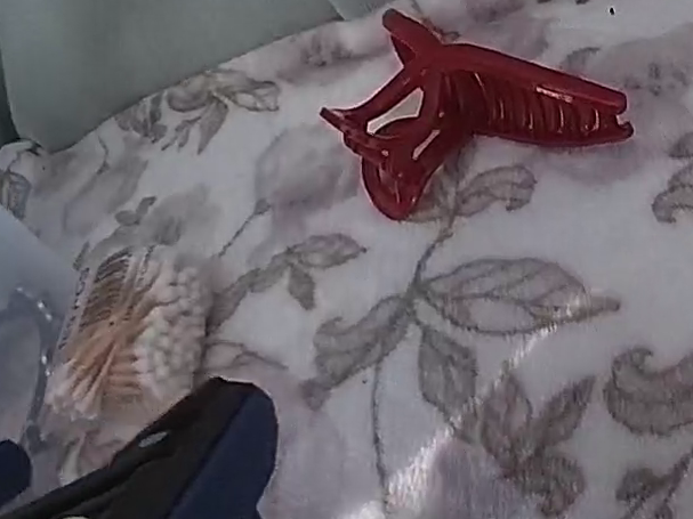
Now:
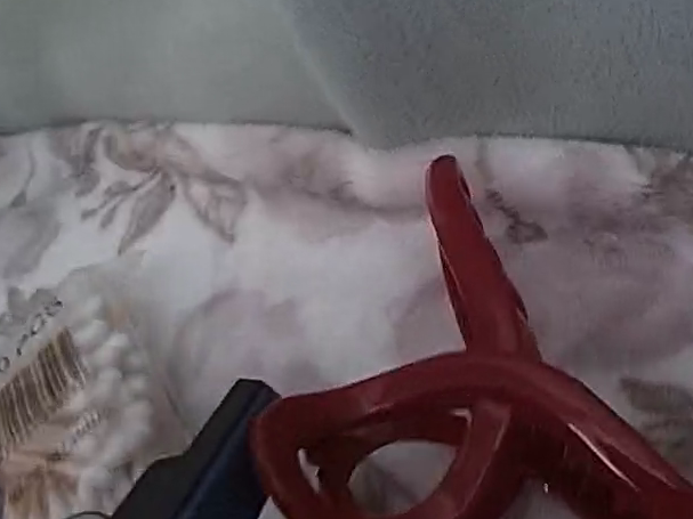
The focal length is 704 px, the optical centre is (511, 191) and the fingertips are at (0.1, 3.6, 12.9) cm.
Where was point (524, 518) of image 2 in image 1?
[476, 149]
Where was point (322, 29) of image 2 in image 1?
out of view
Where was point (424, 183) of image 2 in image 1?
[387, 28]
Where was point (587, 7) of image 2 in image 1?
out of view
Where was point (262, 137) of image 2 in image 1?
[282, 44]
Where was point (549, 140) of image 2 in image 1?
out of view
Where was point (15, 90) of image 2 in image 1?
[95, 86]
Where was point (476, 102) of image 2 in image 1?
out of view
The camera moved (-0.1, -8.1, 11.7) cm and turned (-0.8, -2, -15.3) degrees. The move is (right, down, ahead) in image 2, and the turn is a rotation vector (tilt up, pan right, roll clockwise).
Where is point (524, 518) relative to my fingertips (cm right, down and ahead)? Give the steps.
Match in image 1: (476, 149)
Lens distortion: large, but it mostly cancels out here
With the camera's turn undone = (476, 149) rotated by (0.8, 2, 15.3) degrees = (514, 135)
Parallax in y = 135 − 518 = -383 px
Pixels from centre = 135 − 191 = -56 px
Depth = (focal length × move down − pixels from centre × move ahead) / parallax = (704 × (-8.1) − (-56) × 11.7) / (-383) = (-5702.4 − (-655.2)) / (-383) = -5047.2 / (-383) = 13.2 cm
Right of the camera ≈ 0.3 cm
Down from the camera ≈ 6.7 cm
Offset = (right, down, depth) − fingertips = (0.3, 6.7, 13.2) − (0.1, 3.6, 12.9) = (0.2, 3.1, 0.3) cm
If I closed now, would that point be between the fingertips? no
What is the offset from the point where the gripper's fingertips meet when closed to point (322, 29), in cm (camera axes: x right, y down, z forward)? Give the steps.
Match in image 1: out of view, so can't triangulate
Depth ≈ 14.0 cm
Right of the camera ≈ -3.9 cm
Down from the camera ≈ -3.4 cm
Offset = (right, down, depth) − fingertips = (-3.9, -3.4, 14.0) − (0.1, 3.6, 12.9) = (-4.0, -7.0, 1.1) cm
If I closed now, would that point be between the fingertips? no
